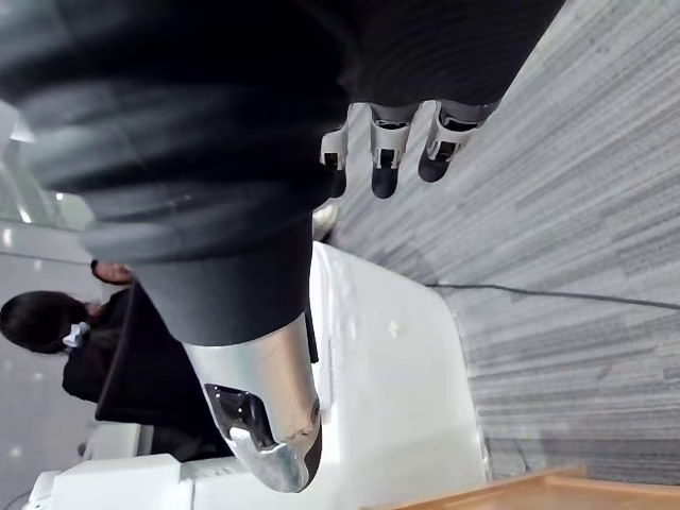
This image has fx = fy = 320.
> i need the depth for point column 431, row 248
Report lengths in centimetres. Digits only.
99
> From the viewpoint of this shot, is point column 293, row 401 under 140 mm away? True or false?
true
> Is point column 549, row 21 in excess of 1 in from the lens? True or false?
true
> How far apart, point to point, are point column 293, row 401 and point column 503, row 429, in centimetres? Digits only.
80
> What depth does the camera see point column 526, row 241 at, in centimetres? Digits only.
71
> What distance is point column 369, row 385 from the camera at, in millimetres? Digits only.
611
